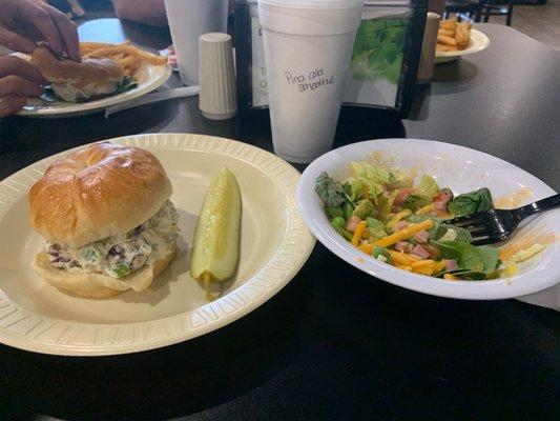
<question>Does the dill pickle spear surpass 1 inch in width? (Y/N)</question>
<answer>Y</answer>
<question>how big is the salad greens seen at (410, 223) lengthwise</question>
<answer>It measures roughly 6.9 inches.</answer>
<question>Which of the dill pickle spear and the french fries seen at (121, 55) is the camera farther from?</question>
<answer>The farther one is the french fries.</answer>
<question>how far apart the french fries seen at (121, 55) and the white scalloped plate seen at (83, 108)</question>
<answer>Approximately 6.3 inches.</answer>
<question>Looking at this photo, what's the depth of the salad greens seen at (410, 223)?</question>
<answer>About 20.8 inches.</answer>
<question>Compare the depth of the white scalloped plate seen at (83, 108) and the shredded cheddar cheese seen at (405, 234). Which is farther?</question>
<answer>The white scalloped plate is the farther one.</answer>
